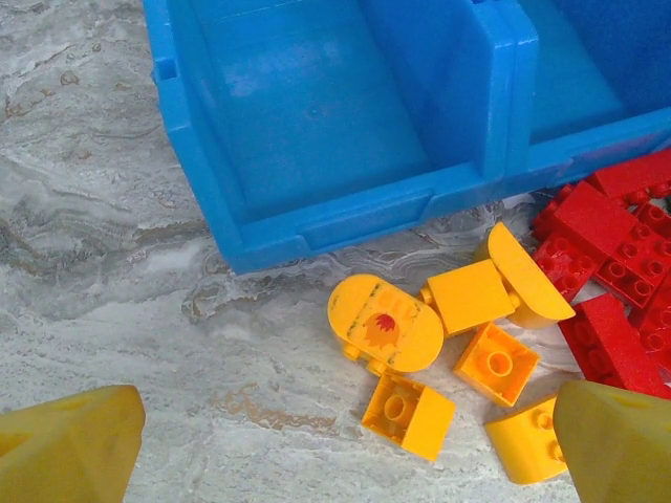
how far is the red lego located at [602, 340] in front of gripper along the direction its pointing

10 cm.

From the tips of the fingers, how far is it to the bright blue three-compartment plastic tray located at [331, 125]?

24 cm.

Is the gripper to the left of the red lego located at [602, 340] in the image? Answer yes or no.

Yes.

